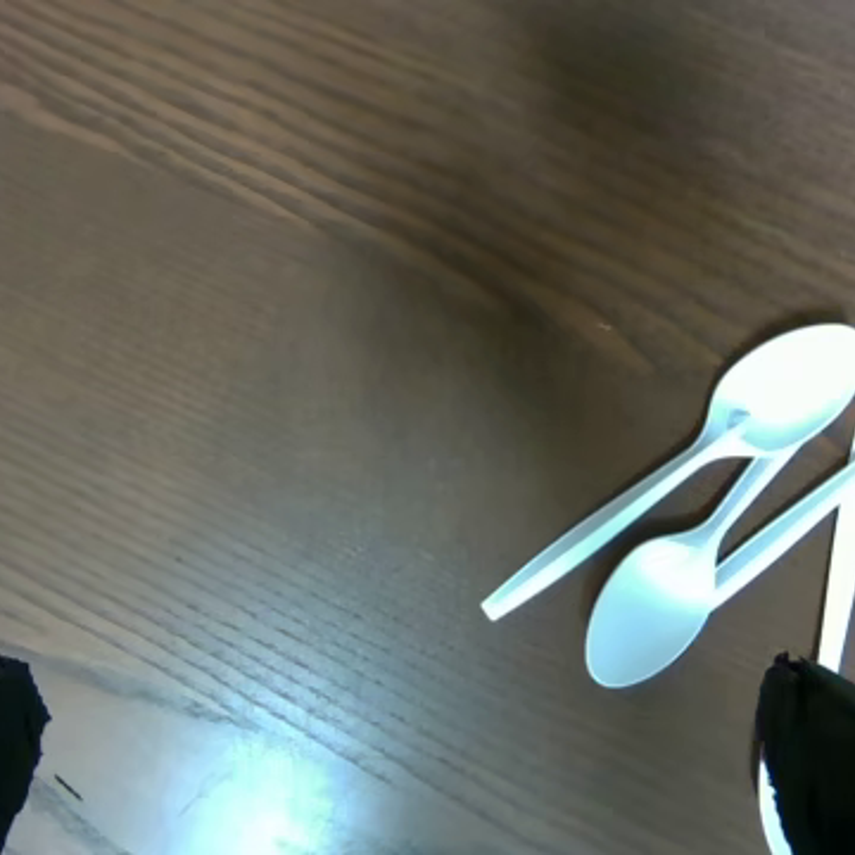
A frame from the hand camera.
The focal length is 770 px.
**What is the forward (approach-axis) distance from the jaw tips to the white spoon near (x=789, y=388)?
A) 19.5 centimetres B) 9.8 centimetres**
A)

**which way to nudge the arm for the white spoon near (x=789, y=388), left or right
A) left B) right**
B)

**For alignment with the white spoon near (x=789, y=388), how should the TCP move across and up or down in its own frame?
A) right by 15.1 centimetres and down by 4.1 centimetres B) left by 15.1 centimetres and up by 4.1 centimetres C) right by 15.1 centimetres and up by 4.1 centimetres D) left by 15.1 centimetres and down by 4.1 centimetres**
A)

